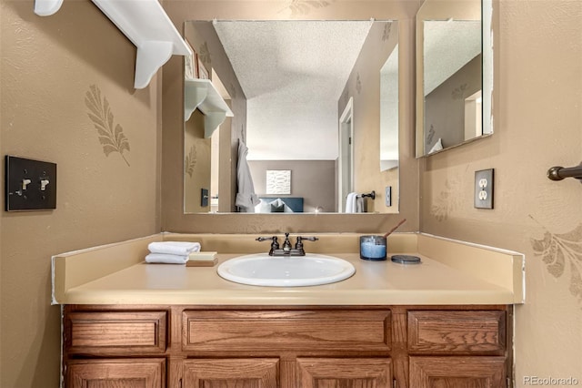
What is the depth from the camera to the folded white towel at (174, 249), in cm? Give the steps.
Edge pixels: (147, 247), (201, 247)
Real size parallel to the image plane ≈ 20.8 cm
Apparent size = 201 − 147 = 54 px
Focal length ≈ 290 px
Distance from the camera = focal length × real size / apparent size = 290 × 20.8 / 54 = 111.7 cm
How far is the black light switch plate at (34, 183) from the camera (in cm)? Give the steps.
Edge pixels: (29, 158), (29, 210)
Real size parallel to the image plane ≈ 12.2 cm
Apparent size = 210 − 158 = 52 px
Distance from the camera = focal length × real size / apparent size = 290 × 12.2 / 52 = 68.0 cm
